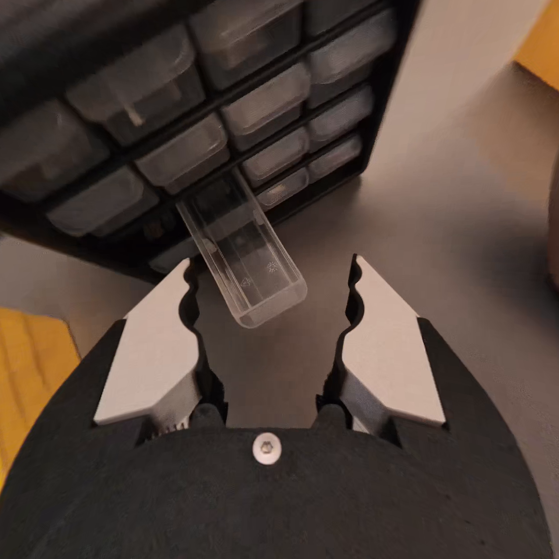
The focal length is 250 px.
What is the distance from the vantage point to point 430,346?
0.078m

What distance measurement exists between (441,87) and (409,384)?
1.275ft

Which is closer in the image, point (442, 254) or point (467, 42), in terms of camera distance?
point (442, 254)

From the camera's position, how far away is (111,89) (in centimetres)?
10.0

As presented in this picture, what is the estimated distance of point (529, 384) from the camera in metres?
0.222

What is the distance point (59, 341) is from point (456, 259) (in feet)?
1.420

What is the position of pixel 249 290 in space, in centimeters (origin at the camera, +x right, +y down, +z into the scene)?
(-2.8, 1.0, 21.9)

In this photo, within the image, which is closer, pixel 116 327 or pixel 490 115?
pixel 116 327

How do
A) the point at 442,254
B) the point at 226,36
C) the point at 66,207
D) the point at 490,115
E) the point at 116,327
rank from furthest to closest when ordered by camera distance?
1. the point at 490,115
2. the point at 442,254
3. the point at 66,207
4. the point at 226,36
5. the point at 116,327

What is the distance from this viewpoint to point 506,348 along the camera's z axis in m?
0.230

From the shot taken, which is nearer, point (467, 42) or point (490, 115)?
point (490, 115)

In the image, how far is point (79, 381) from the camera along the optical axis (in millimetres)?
67

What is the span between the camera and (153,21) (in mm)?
87

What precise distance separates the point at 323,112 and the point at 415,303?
19.3 centimetres

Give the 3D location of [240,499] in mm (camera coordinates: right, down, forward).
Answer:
(-7, 39, 44)

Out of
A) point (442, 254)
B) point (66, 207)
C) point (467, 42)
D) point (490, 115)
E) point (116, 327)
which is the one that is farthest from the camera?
point (467, 42)

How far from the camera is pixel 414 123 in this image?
0.970 feet

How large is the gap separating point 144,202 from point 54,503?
0.165 m

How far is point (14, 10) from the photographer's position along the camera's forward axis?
81 millimetres

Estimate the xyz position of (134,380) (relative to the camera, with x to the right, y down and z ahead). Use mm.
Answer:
(-40, 28, 67)

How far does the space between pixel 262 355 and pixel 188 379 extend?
0.195m

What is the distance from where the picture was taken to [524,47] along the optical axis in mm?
281

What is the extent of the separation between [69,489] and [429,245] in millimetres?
300
